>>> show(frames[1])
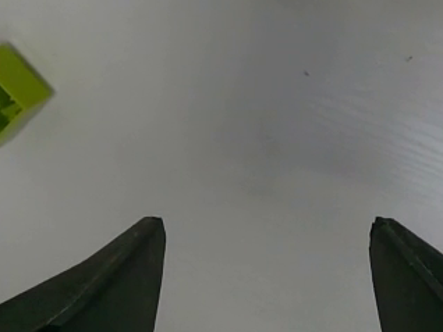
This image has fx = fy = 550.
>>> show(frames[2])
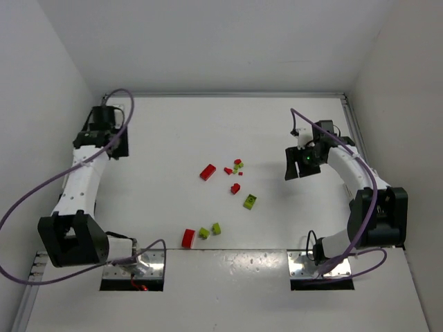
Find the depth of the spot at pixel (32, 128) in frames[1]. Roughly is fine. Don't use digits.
Twenty-eight centimetres
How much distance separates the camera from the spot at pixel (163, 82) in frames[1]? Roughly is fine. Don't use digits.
Twenty-five centimetres
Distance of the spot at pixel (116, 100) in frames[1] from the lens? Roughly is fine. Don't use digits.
Twenty-six centimetres
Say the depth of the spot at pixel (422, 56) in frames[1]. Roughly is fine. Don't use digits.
Twenty centimetres
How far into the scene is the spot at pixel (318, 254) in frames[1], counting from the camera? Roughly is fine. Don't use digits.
Twenty-six centimetres
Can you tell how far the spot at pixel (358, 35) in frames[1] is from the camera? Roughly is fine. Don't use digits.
Twenty-one centimetres
